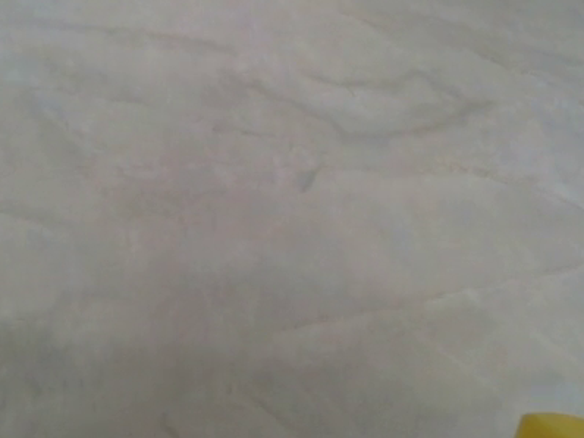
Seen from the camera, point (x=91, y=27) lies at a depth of 8.1 in.
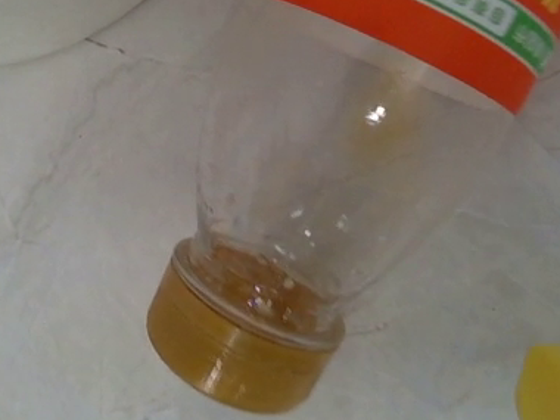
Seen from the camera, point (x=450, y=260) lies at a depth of 5.4 in.
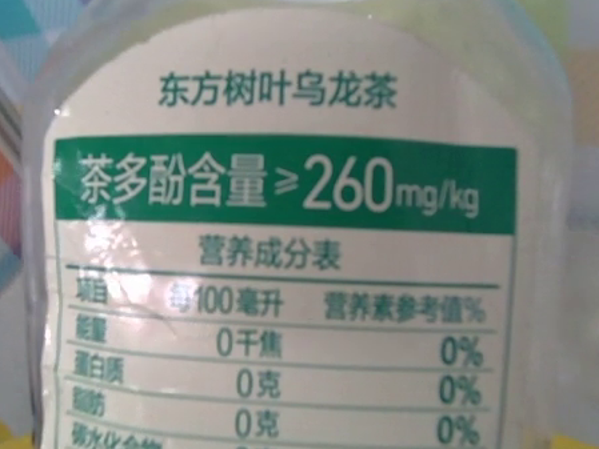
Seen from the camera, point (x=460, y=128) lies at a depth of 2.2 in.
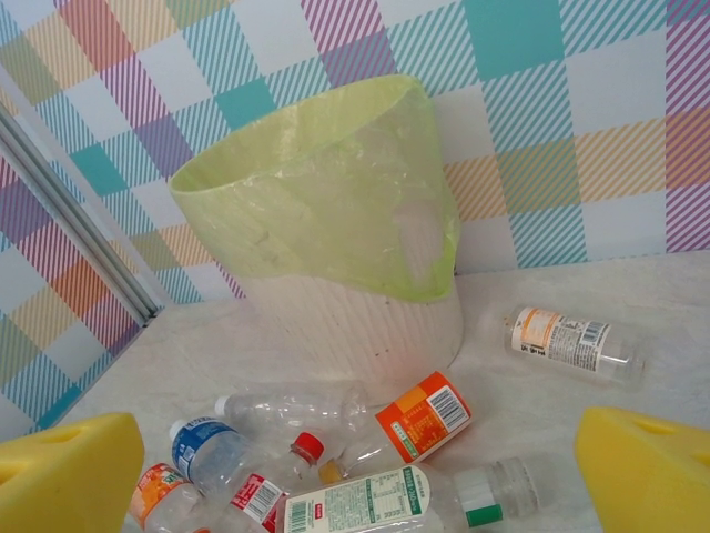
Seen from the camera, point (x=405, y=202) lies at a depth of 14.5 in.
